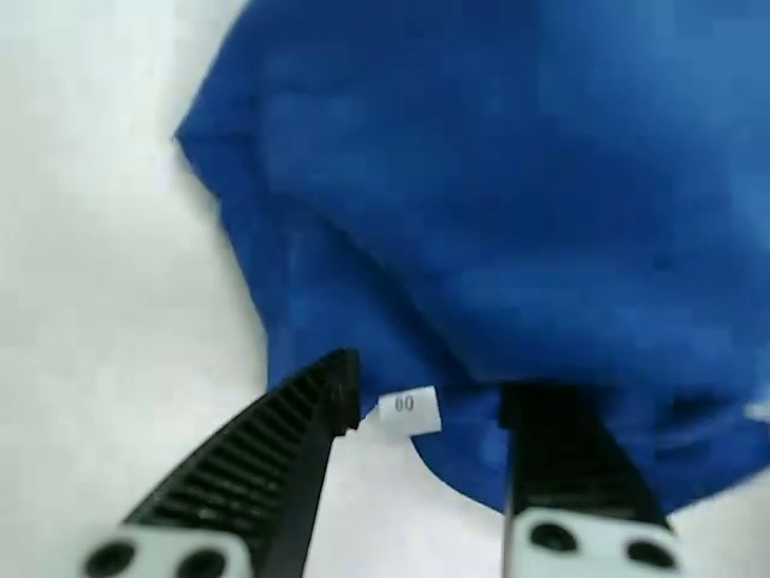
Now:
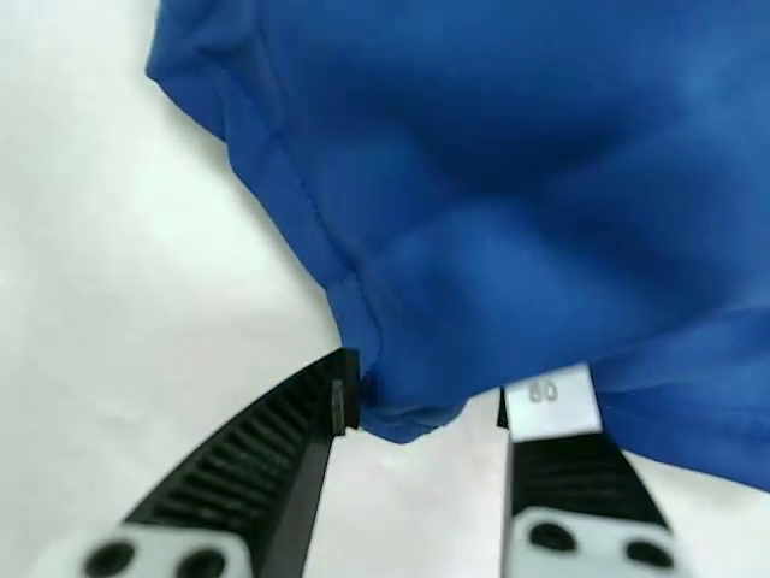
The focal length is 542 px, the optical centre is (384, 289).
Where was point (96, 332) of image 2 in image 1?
[82, 274]
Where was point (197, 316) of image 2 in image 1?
[175, 284]
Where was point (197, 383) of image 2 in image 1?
[156, 341]
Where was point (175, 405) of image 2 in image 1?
[129, 354]
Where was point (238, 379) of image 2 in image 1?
[192, 347]
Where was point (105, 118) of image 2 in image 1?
[152, 105]
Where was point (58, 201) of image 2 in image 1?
[88, 158]
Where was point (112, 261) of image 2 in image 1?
[117, 219]
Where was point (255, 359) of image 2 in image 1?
[212, 333]
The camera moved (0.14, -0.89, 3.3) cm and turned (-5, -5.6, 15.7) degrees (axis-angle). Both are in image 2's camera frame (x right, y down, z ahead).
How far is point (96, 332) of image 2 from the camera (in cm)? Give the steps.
Same point in image 1: (82, 274)
Lens distortion: small
Without the rotation = (82, 274) rotated by (5, 5.6, -15.7) degrees = (148, 300)
Disparity in x = 148 - 96 = 52 px
Pixels from centre = 148 - 384 = -236 px
Depth = (focal length * move right - pixels from centre * move ahead) / disparity = (542 * 0.14 - (-236) * 3.3) / 52 = (75.88 - (-778.8)) / 52 = 854.68 / 52 = 16.4 cm
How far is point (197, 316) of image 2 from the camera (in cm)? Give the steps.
Same point in image 1: (175, 284)
Lens distortion: small
Without the rotation = (175, 284) rotated by (5, 5.6, -15.7) degrees = (233, 286)
Disparity in x = 233 - 197 = 36 px
Pixels from centre = 233 - 384 = -151 px
Depth = (focal length * move right - pixels from centre * move ahead) / disparity = (542 * 0.14 - (-151) * 3.3) / 36 = (75.88 - (-498.3)) / 36 = 574.18 / 36 = 15.9 cm
